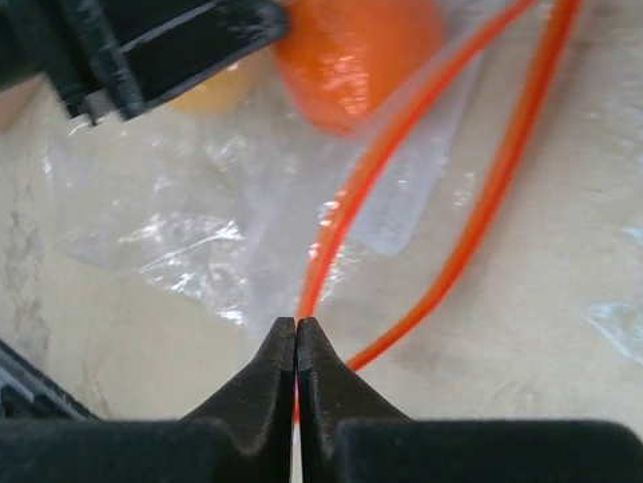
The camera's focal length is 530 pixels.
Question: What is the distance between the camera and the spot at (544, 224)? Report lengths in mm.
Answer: about 239 mm

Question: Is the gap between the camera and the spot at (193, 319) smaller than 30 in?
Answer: yes

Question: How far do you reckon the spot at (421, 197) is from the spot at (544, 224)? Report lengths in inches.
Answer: about 2.4 in

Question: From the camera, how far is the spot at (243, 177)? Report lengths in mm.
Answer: about 345 mm

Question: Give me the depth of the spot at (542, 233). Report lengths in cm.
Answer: about 24.0 cm

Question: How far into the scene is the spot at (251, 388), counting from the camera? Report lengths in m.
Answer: about 0.091 m

